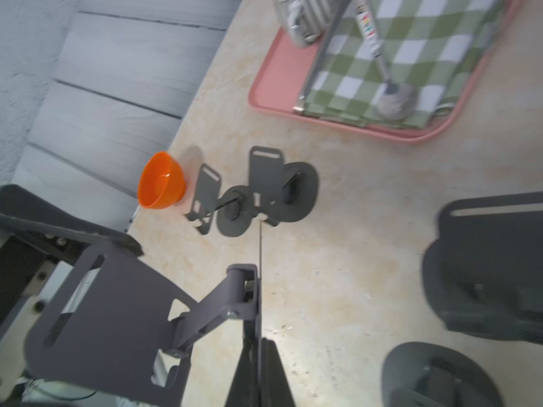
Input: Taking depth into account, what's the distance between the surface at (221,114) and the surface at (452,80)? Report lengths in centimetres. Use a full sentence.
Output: The real-world distance between the surface at (221,114) and the surface at (452,80) is approximately 36.8 centimetres.
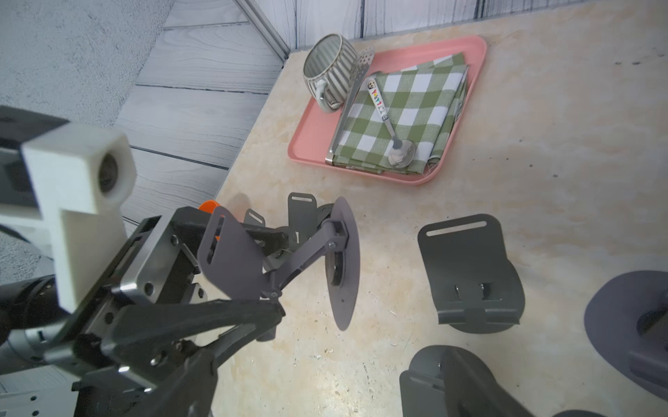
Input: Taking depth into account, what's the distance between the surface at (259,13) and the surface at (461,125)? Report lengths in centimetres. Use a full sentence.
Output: The real-world distance between the surface at (259,13) and the surface at (461,125) is approximately 57.3 centimetres.
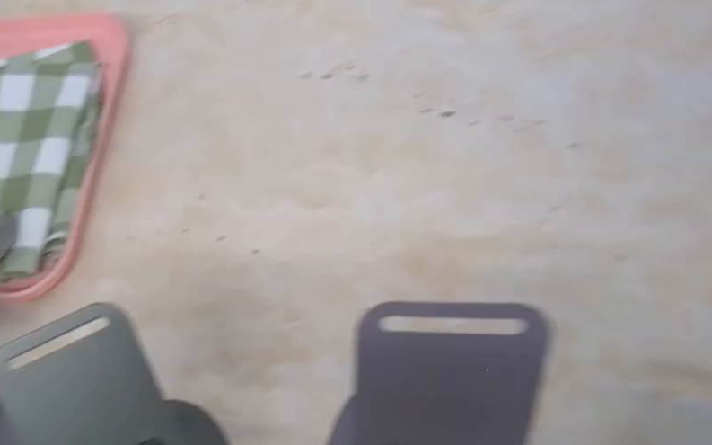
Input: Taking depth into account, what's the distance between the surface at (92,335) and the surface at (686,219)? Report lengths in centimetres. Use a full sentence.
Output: The real-world distance between the surface at (92,335) and the surface at (686,219) is approximately 29.7 centimetres.
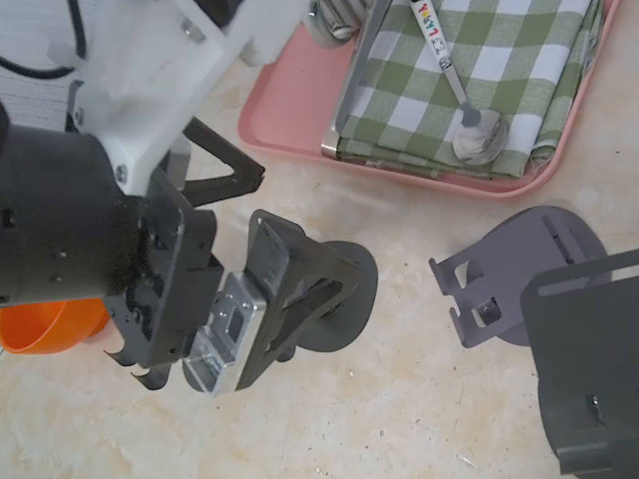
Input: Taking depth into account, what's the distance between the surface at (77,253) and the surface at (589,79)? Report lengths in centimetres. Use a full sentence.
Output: The real-world distance between the surface at (77,253) and the surface at (589,79) is approximately 31.3 centimetres.
